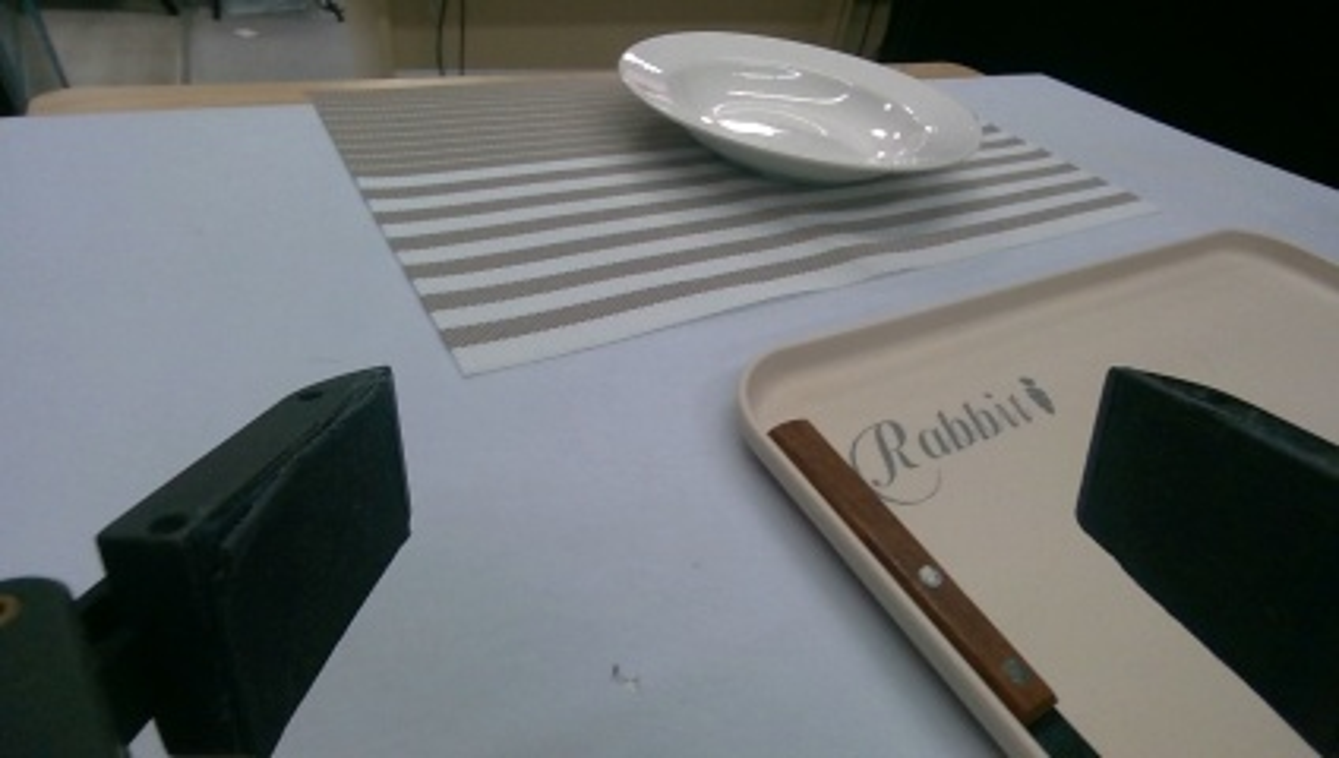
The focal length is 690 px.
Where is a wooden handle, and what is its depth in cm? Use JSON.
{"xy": [904, 557], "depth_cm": 17.6}
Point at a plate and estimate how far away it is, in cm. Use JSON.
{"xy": [810, 115], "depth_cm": 45.3}
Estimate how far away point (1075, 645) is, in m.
0.18
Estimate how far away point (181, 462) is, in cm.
18.6
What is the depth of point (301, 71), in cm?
228.2
